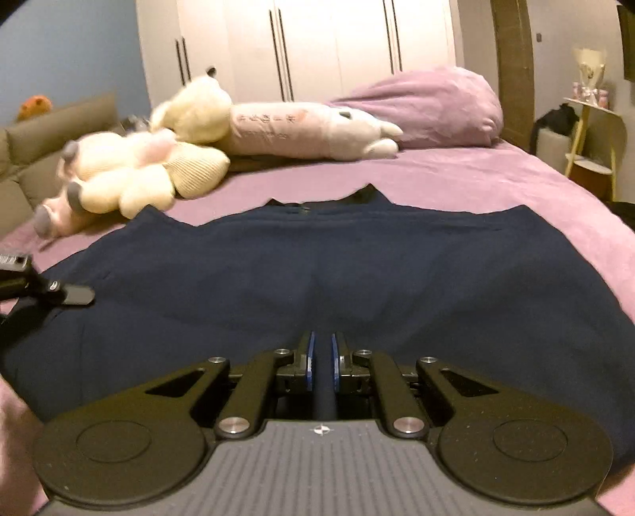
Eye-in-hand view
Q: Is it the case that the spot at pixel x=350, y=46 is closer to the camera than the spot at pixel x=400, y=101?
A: No.
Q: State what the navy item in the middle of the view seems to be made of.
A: It seems to be made of soft woven or knitted fabric.
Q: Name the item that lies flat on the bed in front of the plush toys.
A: A dark navy garment
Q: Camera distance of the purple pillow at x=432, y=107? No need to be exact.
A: 0.68 meters.
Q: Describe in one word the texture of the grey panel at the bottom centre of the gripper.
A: Ribbed
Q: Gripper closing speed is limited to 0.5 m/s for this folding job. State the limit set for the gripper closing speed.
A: 0.5 m/s
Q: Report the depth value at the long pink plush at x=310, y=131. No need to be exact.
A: 0.65 meters.
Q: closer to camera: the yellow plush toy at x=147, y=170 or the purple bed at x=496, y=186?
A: The purple bed.
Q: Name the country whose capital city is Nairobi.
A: Kenya
